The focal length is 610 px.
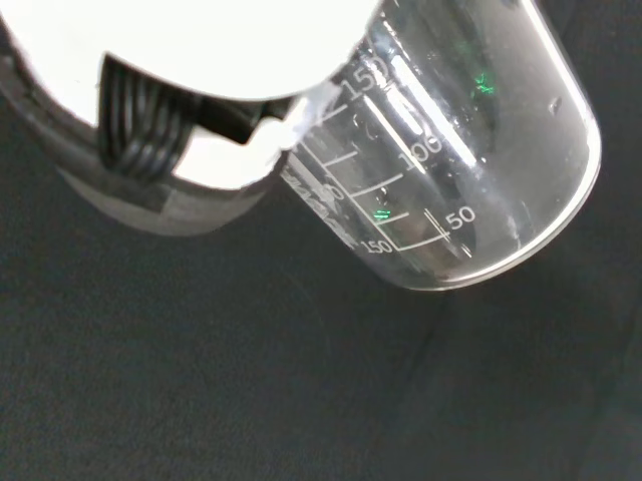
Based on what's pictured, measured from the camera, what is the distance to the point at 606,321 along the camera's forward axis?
477 mm

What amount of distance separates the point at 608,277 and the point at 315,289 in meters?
0.267

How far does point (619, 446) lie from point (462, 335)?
23.3 centimetres

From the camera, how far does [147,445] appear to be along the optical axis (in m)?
0.280

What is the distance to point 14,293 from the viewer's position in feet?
0.784

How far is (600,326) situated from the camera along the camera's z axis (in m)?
0.473

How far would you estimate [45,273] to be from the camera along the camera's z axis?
0.244 m

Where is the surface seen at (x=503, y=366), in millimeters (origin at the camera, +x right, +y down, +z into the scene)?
(120, 84, 415)

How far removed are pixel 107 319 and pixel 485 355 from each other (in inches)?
9.70

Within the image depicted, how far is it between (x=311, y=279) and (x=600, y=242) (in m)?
0.253

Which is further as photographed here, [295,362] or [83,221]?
[295,362]

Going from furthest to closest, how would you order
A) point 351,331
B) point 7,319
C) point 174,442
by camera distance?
point 351,331
point 174,442
point 7,319

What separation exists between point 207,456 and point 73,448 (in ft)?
0.208

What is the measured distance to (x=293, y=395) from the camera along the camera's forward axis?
0.321 m

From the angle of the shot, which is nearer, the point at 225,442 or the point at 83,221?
the point at 83,221

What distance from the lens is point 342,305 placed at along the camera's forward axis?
0.330 meters

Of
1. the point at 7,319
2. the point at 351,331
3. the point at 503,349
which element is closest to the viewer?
the point at 7,319

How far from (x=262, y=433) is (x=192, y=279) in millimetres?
93

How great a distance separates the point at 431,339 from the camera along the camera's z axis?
373 millimetres

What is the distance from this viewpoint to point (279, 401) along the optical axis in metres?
0.317

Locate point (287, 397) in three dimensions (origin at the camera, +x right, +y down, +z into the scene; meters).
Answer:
(-0.019, 0.081, 0.319)

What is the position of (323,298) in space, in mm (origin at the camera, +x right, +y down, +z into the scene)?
(0, 30, 322)

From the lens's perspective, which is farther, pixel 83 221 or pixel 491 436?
pixel 491 436
